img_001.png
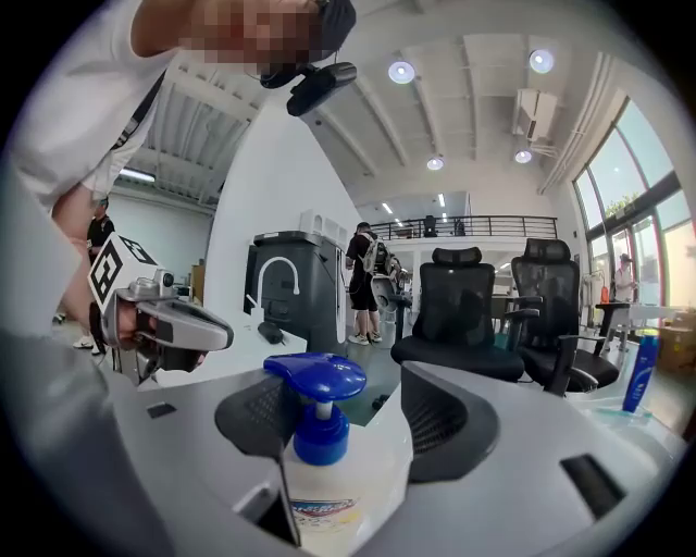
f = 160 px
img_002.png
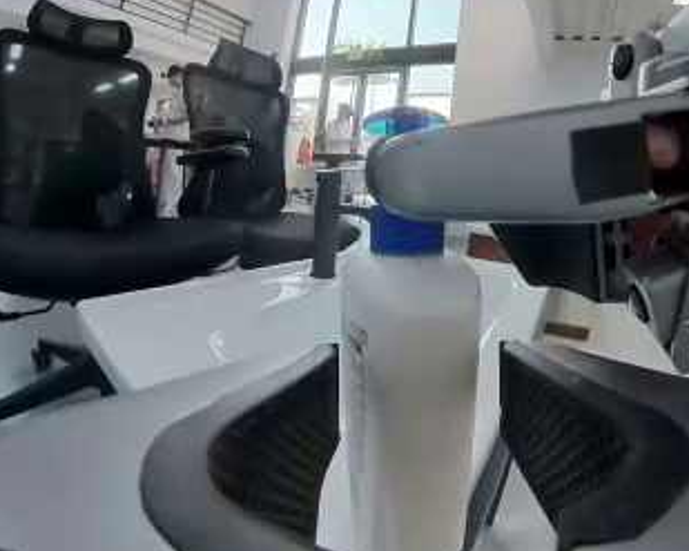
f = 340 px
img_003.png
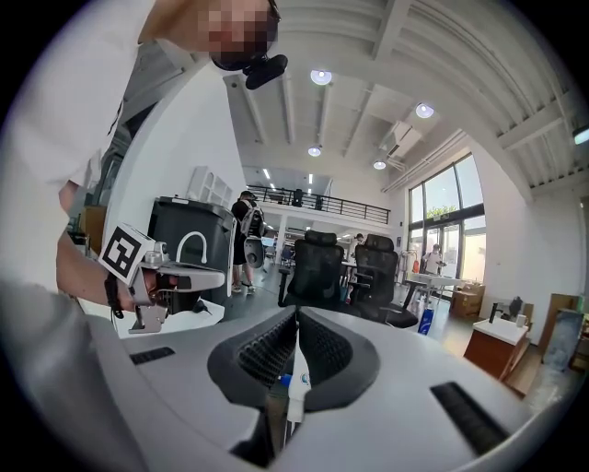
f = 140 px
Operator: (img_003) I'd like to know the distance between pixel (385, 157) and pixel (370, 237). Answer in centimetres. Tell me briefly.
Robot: Approximately 531 centimetres.
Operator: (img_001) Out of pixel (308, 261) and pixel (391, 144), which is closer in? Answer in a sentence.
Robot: Pixel (308, 261) is the nearer one.
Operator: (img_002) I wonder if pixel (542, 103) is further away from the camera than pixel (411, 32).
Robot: no
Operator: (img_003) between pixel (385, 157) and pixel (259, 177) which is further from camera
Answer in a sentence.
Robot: Pixel (259, 177) is the farther one.
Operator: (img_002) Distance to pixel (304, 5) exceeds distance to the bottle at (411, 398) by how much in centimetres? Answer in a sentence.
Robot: That's about 467 centimetres.
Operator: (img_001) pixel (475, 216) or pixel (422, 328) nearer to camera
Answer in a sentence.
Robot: Pixel (422, 328) is nearer.
